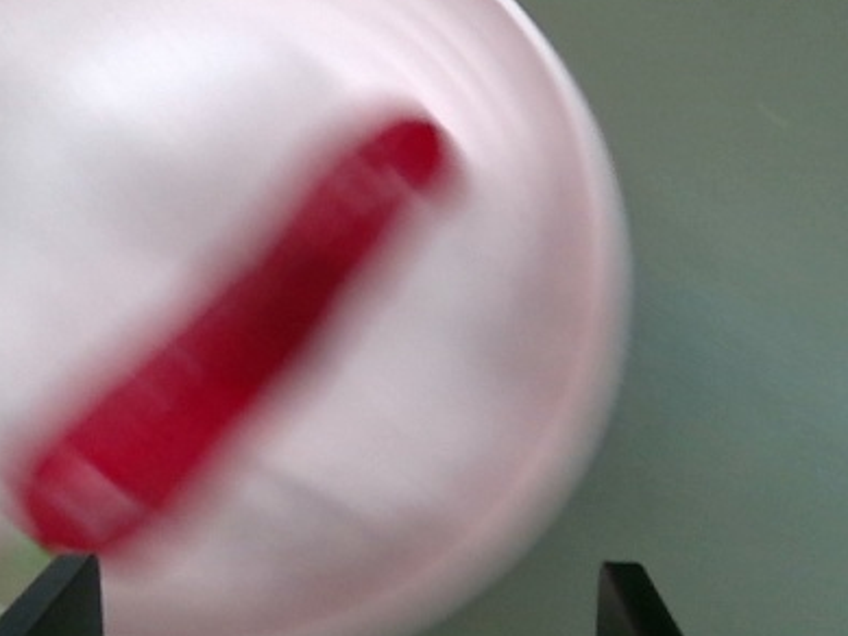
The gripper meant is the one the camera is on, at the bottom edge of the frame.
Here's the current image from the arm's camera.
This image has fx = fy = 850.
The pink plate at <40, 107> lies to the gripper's left.
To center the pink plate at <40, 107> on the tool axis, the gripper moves 78 mm left and 103 mm up.
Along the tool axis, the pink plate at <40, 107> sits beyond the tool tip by 49 mm.
